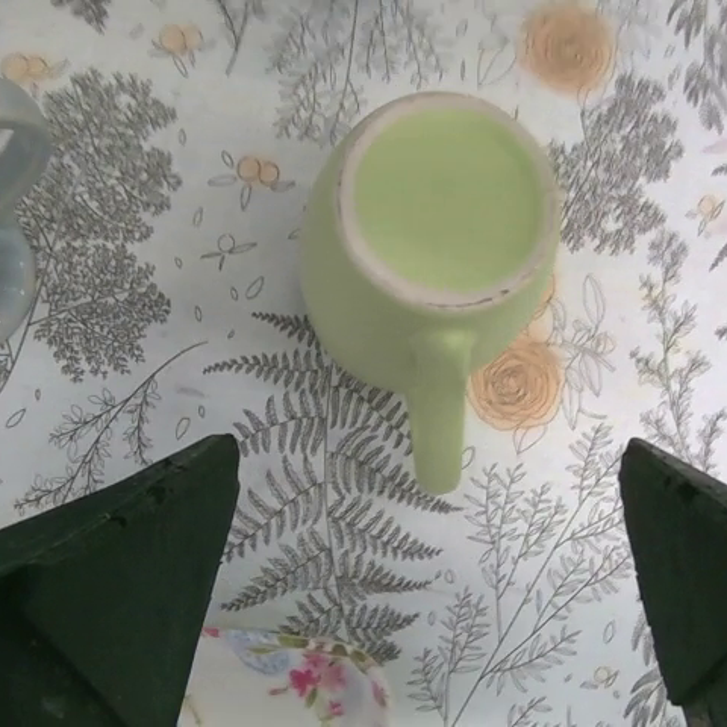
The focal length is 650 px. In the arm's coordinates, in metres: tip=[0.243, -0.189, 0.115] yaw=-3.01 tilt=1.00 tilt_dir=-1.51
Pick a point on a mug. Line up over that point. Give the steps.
Mug: pixel (433, 205)
Spot straight below the gripper: (407, 452)
Error right in the picture ≈ 0.002 m
Error up in the picture ≈ 0.060 m
Picture right, in the arm's axes = (cos(yaw), sin(yaw)) = (cos(-3.01), sin(-3.01)) = (-0.991, -0.131)
Picture up, in the arm's axes = (-sin(yaw), cos(yaw)) = (0.131, -0.991)
Move = error right × picture right + error up × picture up = 0.002 × (-0.991, -0.131) + 0.060 × (0.131, -0.991) = (0.006, -0.060) m
New position = tip + move = (0.243, -0.189) + (0.006, -0.060) = (0.249, -0.249) m
Length of the move = √(0.006² + (-0.060)²) = 0.060 m
Lined up to begin with (within 0.02 m)? 0.060 ≥ 0.02, so no
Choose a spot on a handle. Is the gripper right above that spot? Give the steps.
Handle: pixel (443, 347)
Spot straight below the gripper: (407, 452)
Error right in the picture ≈ 0.006 m
Error up in the picture ≈ 0.027 m
Picture right, in the arm's axes = (cos(yaw), sin(yaw)) = (cos(-3.01), sin(-3.01)) = (-0.991, -0.131)
Picture up, in the arm's axes = (-sin(yaw), cos(yaw)) = (0.131, -0.991)
Move = error right × picture right + error up × picture up = 0.006 × (-0.991, -0.131) + 0.027 × (0.131, -0.991) = (-0.002, -0.028) m
New position = tip + move = (0.243, -0.189) + (-0.002, -0.028) = (0.241, -0.217) m
Length of the move = √((-0.002)² + (-0.028)²) = 0.028 m
Lined up (within 0.02 m)? 0.028 ≥ 0.02, so no
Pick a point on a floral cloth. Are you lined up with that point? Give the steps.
Floral cloth: pixel (202, 94)
Spot straight below the gripper: (407, 452)
Error right in the picture ≈ -0.080 m
Error up in the picture ≈ 0.141 m
Picture right, in the arm's axes = (cos(yaw), sin(yaw)) = (cos(-3.01), sin(-3.01)) = (-0.991, -0.131)
Picture up, in the arm's axes = (-sin(yaw), cos(yaw)) = (0.131, -0.991)
Move = error right × picture right + error up × picture up = -0.080 × (-0.991, -0.131) + 0.141 × (0.131, -0.991) = (0.098, -0.129) m
New position = tip + move = (0.243, -0.189) + (0.098, -0.129) = (0.341, -0.318) m
Length of the move = √(0.098² + (-0.129)²) = 0.162 m
Lined up (within 0.02 m)? 0.162 ≥ 0.02, so no
